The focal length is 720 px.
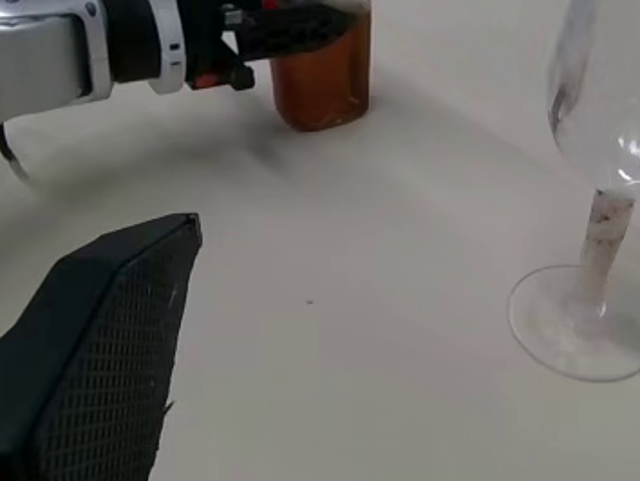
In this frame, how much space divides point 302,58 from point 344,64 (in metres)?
0.026

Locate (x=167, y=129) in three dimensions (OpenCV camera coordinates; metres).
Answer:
(-0.096, -0.071, 0.454)

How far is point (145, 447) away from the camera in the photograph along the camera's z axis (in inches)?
3.37

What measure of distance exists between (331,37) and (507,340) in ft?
0.620

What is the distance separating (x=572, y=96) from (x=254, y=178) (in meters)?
0.222

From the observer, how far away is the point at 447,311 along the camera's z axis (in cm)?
33.7

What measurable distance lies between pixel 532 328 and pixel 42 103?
0.838ft

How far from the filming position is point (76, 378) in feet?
0.217

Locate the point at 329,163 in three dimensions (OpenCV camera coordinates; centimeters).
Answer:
(0.6, -4.6, 42.6)

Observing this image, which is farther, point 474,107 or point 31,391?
point 474,107

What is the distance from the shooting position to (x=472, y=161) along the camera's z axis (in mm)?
422

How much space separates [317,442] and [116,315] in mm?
230

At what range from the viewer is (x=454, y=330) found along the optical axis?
12.92 inches

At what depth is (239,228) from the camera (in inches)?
15.19

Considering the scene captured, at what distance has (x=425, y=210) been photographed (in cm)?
39.2

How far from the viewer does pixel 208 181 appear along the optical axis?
41.5cm

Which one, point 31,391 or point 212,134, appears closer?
point 31,391

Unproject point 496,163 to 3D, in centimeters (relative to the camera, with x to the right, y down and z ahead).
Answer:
(10.6, -4.6, 42.0)

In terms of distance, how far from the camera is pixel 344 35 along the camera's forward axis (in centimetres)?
39.7

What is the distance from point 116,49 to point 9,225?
116 mm

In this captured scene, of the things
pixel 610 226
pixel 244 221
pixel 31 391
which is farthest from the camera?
pixel 244 221

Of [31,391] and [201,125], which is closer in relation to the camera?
[31,391]

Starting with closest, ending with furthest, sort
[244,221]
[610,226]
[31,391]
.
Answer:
[31,391], [610,226], [244,221]
